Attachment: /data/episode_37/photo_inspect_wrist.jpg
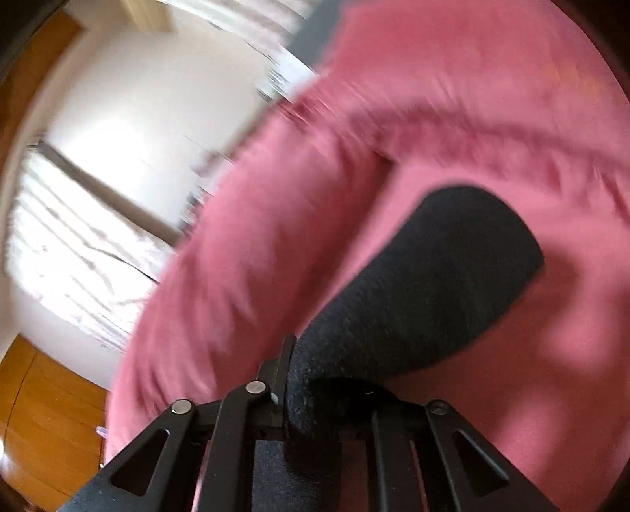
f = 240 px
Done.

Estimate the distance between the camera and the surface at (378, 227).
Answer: About 33.8 cm
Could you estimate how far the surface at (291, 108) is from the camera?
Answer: About 41.2 cm
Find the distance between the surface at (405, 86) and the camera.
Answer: About 23.7 cm
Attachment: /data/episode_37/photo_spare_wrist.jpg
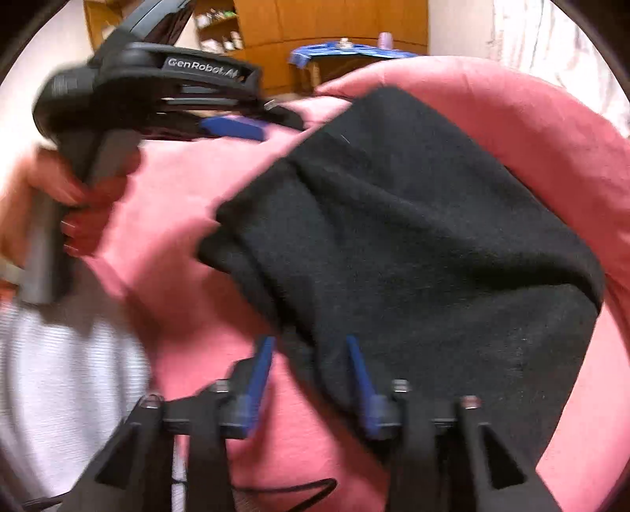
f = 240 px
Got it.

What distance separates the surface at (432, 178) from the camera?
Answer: About 14.5 cm
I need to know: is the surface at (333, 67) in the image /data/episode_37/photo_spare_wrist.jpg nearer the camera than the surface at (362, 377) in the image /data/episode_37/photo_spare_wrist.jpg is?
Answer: No
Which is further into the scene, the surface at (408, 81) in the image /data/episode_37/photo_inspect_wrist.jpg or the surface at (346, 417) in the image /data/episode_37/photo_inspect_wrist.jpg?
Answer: The surface at (408, 81) in the image /data/episode_37/photo_inspect_wrist.jpg
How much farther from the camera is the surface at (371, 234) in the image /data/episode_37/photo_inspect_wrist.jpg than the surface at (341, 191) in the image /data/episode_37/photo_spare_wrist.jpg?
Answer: 20.0 cm
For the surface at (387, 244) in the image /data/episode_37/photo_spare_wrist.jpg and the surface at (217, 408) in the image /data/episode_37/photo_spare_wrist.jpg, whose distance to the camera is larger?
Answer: The surface at (387, 244) in the image /data/episode_37/photo_spare_wrist.jpg
